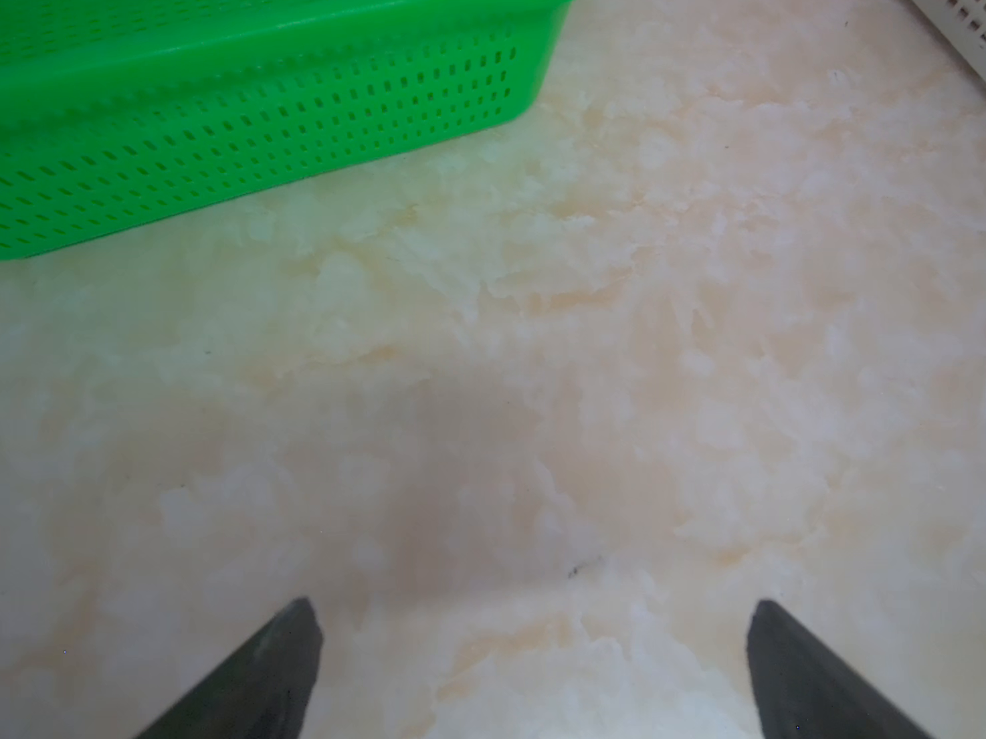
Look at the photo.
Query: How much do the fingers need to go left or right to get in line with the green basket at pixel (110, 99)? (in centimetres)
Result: 13.2 centimetres to the left
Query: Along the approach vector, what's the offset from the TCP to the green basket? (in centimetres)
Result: 10.5 centimetres
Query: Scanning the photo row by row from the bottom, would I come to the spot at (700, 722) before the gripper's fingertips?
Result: yes
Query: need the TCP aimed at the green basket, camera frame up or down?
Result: up
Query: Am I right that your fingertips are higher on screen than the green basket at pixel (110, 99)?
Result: no
